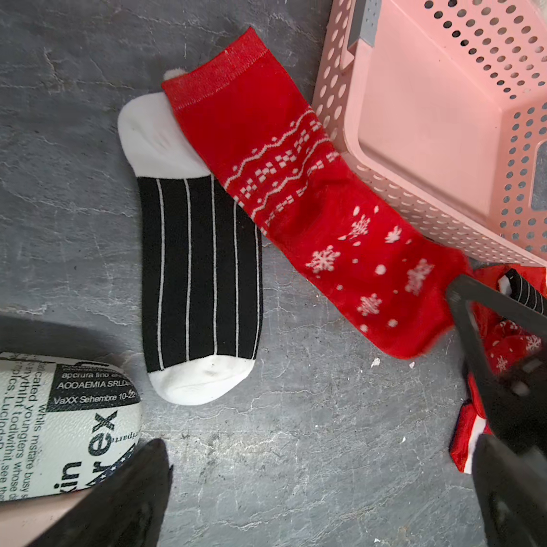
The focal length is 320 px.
how much further does the gripper need to advance to be level with the red snowflake sock @ (382, 271)
In centimeters, please.
12.4
how much further does the gripper need to advance to be level with the pink basket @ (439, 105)
In centimeters, please.
32.8
Up-down offset from the TCP line to the pink basket, per the wrist camera? In centimeters, please.
8.5 up
